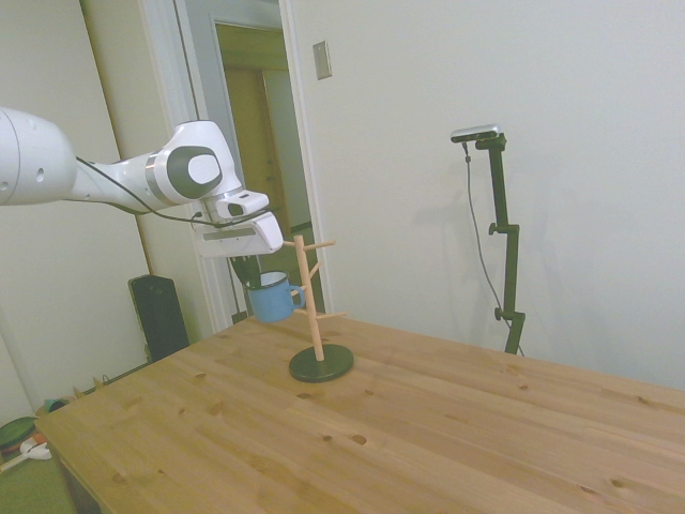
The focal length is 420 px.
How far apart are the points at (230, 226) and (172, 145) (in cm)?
17.9
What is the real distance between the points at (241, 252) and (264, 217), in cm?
9.4
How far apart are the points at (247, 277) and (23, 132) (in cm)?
44.9
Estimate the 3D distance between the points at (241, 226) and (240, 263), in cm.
8.6
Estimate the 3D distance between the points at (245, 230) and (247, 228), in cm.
0.8
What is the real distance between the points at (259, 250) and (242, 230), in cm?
4.9
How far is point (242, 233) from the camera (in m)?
0.786
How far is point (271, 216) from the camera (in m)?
0.772
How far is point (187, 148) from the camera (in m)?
0.673
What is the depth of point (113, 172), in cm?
68.8
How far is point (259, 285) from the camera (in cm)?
85.2
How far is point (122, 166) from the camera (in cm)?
69.7
